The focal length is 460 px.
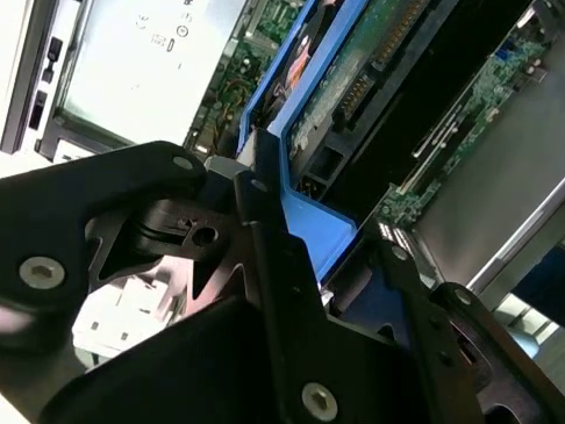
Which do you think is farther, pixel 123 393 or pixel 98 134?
pixel 98 134

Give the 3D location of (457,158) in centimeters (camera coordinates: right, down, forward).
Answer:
(17.3, -5.3, 45.8)

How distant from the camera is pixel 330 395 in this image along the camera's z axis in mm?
67

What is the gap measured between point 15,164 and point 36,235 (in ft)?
0.840

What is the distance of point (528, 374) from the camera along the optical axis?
9.9 centimetres

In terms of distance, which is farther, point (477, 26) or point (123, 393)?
point (477, 26)

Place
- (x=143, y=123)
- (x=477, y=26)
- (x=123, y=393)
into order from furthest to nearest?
(x=143, y=123) > (x=477, y=26) > (x=123, y=393)

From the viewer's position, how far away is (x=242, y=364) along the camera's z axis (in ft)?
0.238

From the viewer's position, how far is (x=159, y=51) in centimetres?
26.5

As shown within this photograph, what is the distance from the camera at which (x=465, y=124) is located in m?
0.438

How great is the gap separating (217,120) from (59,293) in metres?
0.377

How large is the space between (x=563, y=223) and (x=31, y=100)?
350mm

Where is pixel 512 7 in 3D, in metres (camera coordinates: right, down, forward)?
(0.061, -0.054, 0.122)

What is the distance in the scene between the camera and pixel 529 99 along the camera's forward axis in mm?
405

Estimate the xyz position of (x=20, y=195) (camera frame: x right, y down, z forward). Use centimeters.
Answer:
(-4.5, -0.3, 7.8)

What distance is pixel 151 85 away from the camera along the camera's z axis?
0.903ft

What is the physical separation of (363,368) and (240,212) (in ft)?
0.141

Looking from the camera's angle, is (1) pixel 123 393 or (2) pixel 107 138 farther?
(2) pixel 107 138

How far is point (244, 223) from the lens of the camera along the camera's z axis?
9.9cm

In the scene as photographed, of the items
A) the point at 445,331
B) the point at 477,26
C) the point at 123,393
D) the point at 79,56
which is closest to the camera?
the point at 123,393

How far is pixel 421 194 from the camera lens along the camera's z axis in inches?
18.71
